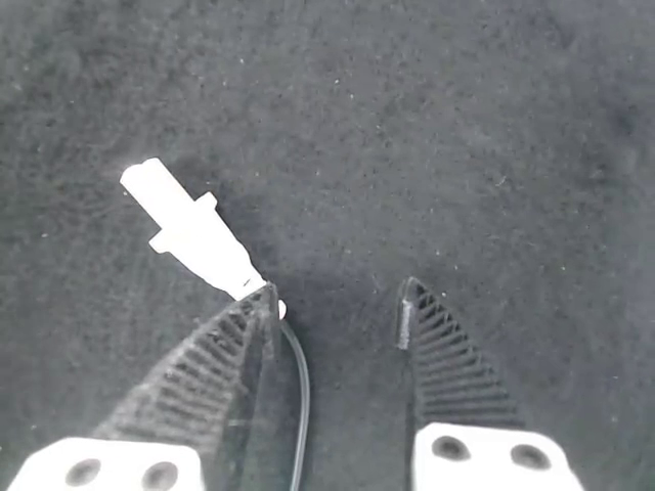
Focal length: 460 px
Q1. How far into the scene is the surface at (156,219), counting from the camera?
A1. approximately 12.4 cm

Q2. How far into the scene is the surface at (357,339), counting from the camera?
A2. approximately 13.3 cm

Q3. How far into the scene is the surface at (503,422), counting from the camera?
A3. approximately 8.3 cm

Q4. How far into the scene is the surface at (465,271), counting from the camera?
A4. approximately 13.5 cm

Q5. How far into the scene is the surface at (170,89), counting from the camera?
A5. approximately 12.7 cm

